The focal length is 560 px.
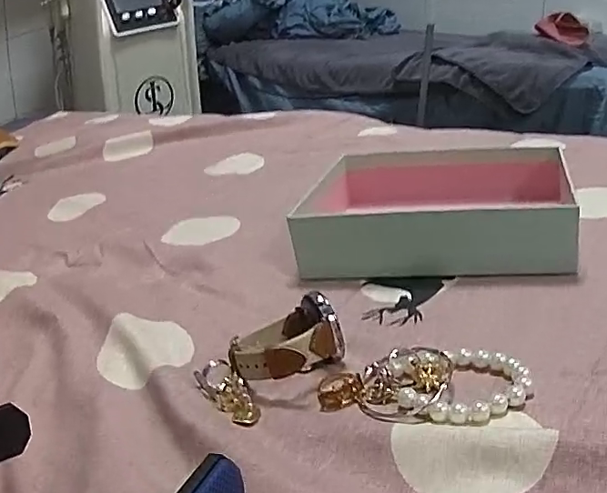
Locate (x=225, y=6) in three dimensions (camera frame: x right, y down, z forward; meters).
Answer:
(-0.352, -0.920, 2.036)

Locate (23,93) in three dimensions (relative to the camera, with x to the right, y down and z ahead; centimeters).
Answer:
(-108.7, -57.0, 185.8)

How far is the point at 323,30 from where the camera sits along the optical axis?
195.6 cm

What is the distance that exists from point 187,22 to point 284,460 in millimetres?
1654

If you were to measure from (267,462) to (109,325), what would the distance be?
0.165m

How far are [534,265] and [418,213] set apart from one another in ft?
0.278

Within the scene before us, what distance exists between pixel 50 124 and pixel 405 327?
977 mm

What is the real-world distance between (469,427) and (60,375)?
0.240 meters

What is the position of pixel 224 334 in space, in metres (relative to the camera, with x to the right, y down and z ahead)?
(-0.050, 0.052, 0.340)

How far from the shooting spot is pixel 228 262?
427 mm

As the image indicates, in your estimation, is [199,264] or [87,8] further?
[87,8]

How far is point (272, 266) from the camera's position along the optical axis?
0.421m

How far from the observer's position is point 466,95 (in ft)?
3.475

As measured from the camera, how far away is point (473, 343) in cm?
28.8

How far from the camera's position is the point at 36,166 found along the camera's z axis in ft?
2.496

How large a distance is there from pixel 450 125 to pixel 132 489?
3.356 feet

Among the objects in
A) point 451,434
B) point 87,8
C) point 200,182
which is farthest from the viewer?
point 87,8

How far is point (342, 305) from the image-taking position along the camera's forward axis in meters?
0.360

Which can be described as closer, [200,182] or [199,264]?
[199,264]

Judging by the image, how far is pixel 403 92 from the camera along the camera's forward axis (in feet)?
3.987

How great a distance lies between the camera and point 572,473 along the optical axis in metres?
0.178

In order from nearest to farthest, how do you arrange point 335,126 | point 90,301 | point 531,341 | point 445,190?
point 531,341, point 90,301, point 445,190, point 335,126

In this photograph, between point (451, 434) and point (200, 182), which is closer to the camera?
point (451, 434)
